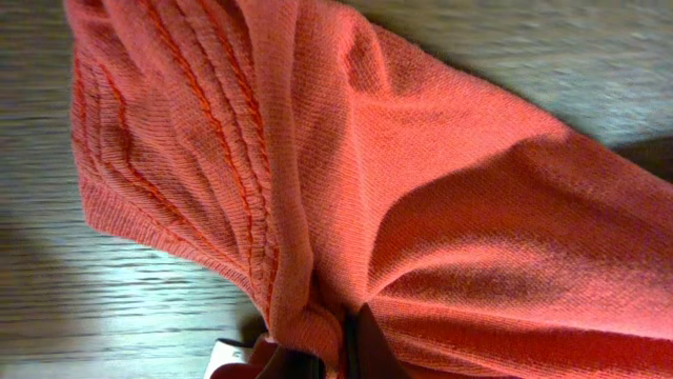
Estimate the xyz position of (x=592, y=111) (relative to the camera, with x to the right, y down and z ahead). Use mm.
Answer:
(54, -17, 71)

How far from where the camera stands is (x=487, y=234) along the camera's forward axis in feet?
0.27

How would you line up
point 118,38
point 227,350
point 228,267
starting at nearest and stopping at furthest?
point 118,38 < point 228,267 < point 227,350

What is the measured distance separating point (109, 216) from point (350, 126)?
0.06m

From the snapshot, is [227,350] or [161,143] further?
[227,350]

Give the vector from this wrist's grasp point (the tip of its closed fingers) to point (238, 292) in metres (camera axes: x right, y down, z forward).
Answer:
(-0.027, -0.005, 0.002)

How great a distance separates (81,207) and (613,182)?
0.13 m

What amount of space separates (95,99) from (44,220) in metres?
0.04

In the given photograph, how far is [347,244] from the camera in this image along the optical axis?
0.269ft

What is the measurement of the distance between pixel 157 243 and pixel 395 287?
2.46 inches

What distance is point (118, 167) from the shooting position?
76 mm

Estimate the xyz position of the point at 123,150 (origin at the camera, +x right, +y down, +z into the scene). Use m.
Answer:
(-0.047, -0.009, 0.075)

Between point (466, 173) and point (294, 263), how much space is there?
0.149 feet

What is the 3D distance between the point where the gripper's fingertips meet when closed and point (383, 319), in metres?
0.01

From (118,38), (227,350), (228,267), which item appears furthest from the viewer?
(227,350)

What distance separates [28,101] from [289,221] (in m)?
0.06

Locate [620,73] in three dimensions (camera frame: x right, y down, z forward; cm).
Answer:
(5.7, -2.3, 6.8)

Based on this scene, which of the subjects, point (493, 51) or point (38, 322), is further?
point (38, 322)

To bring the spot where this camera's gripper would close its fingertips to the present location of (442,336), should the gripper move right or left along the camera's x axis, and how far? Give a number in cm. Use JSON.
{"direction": "right", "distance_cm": 3.1}

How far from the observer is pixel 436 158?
0.253ft

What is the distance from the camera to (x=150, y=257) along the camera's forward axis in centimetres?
9.1

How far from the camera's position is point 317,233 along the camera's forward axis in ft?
0.27

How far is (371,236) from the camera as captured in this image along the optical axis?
0.278 feet

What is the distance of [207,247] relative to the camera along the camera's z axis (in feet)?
0.27

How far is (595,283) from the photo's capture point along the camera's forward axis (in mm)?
85
